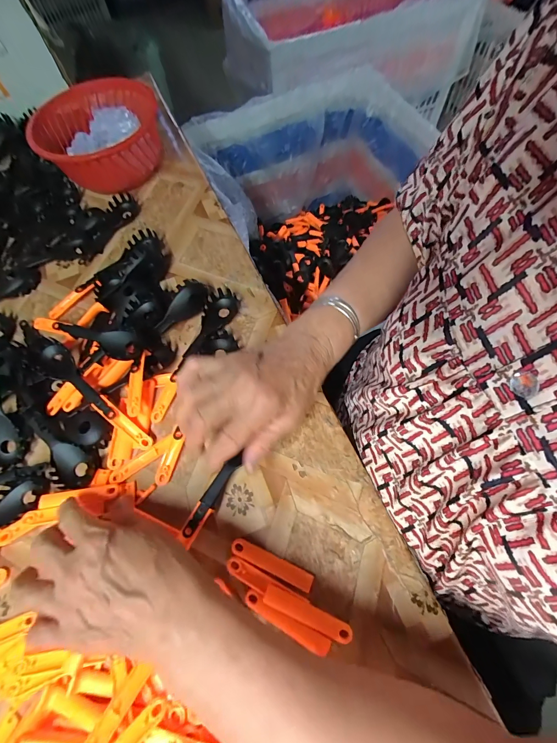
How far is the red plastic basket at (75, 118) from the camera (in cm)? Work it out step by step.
Edges: (25, 135), (160, 135)
Physical size ≈ 20.7 cm
Apparent size = 160 - 25 = 135 px
Focal length ≈ 330 px
Distance = focal length * physical size / apparent size = 330 * 20.7 / 135 = 50.6 cm
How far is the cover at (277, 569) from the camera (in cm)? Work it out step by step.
Edges: (232, 543), (312, 585)
Physical size ≈ 8.0 cm
Apparent size = sqrt((312 - 232)^2 + (585 - 543)^2) = 90 px
Distance = focal length * physical size / apparent size = 330 * 8.0 / 90 = 29.3 cm
